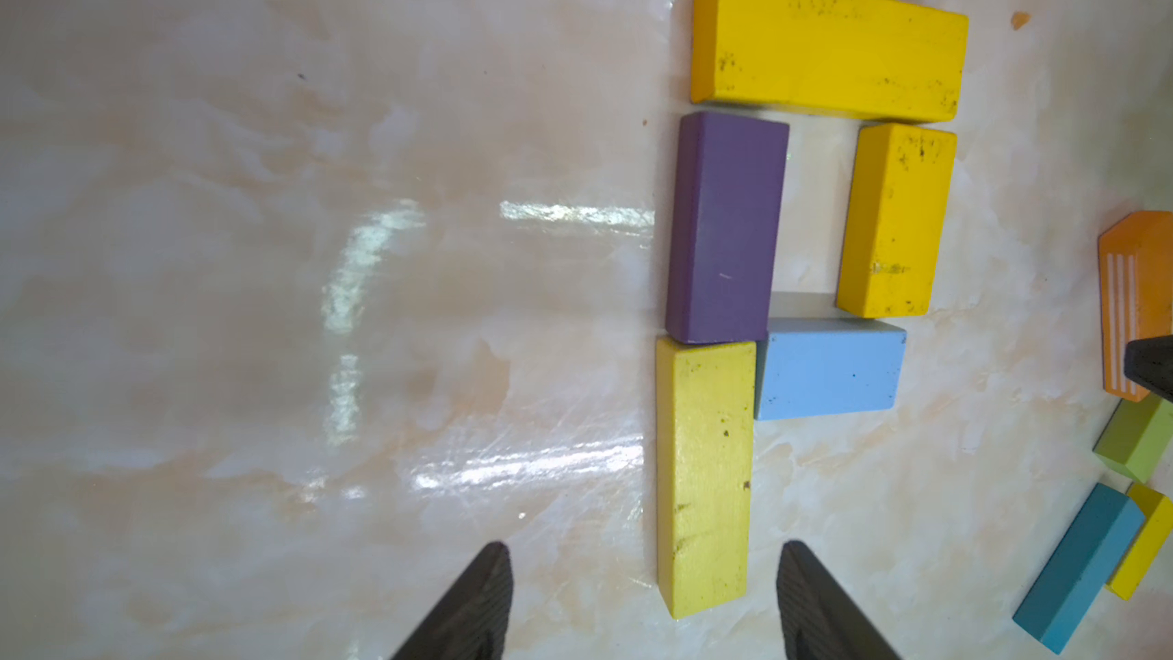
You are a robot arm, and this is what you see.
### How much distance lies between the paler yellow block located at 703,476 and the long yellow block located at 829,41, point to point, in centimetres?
12.6 centimetres

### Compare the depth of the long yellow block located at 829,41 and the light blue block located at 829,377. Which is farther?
the light blue block

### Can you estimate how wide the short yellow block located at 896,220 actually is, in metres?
0.033 metres

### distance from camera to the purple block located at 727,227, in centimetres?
13.0 centimetres

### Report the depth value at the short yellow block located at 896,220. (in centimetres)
15.2 centimetres

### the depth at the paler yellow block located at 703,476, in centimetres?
14.6 centimetres

